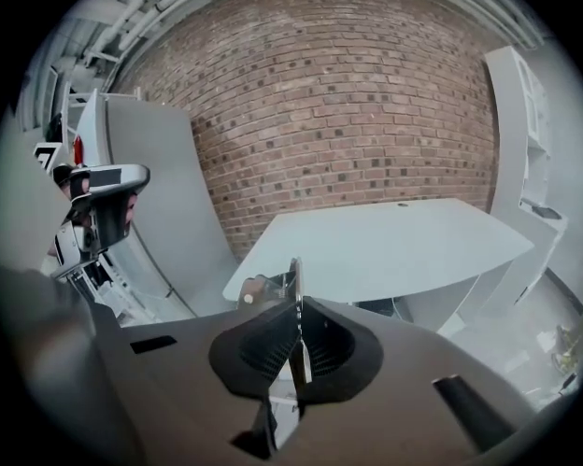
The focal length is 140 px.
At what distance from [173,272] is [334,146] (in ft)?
3.174

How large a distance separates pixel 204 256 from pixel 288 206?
1.830 feet

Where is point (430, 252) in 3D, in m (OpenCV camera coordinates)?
(0.407, 0.061, 0.307)

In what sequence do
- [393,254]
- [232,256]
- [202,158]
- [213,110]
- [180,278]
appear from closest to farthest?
[393,254], [180,278], [213,110], [202,158], [232,256]

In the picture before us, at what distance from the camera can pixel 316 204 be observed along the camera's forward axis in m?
0.798

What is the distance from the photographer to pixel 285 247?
19.94 inches

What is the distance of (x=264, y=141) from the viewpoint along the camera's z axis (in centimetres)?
66.8

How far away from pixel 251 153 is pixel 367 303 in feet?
4.108

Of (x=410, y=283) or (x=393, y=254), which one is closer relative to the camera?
(x=410, y=283)

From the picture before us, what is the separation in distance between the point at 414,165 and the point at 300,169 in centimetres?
65.5

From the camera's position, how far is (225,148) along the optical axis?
712 millimetres

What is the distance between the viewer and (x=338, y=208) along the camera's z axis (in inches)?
29.58

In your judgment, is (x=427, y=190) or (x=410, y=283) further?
(x=427, y=190)

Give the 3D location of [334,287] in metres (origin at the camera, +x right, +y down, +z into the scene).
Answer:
(0.098, 0.127, 0.309)

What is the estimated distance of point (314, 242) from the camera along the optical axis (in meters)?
0.499

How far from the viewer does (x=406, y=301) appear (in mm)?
785

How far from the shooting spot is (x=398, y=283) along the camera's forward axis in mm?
266
